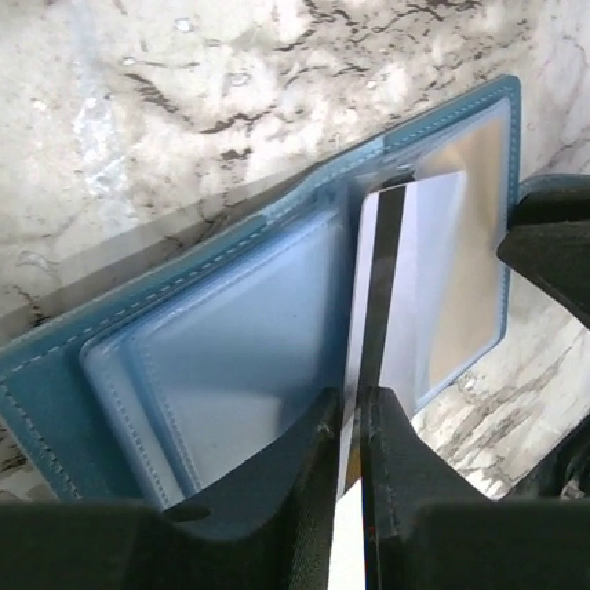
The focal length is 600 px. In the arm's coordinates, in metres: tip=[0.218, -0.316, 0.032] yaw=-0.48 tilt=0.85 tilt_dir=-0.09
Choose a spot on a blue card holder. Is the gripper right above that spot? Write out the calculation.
Blue card holder: pixel (65, 378)
Spot straight below the gripper: (297, 363)
Error right in the image ~ -0.056 m
Error up in the image ~ 0.033 m (measured in the arm's xy plane; from this camera angle, the point appears below the landing spot)
Image right, in the arm's axes = (cos(yaw), sin(yaw)) = (cos(-0.48), sin(-0.48)) = (0.887, -0.462)
Image up, in the arm's axes = (-sin(yaw), cos(yaw)) = (0.462, 0.887)
Move = error right * image right + error up * image up = -0.056 * (0.887, -0.462) + 0.033 * (0.462, 0.887) = (-0.034, 0.055) m
Target = tip + move = (0.218, -0.316) + (-0.034, 0.055) = (0.184, -0.261) m
Distance to move = sqrt((-0.034)**2 + 0.055**2) = 0.065 m
Lined up (within 0.02 m)? 0.065 >= 0.02, so no
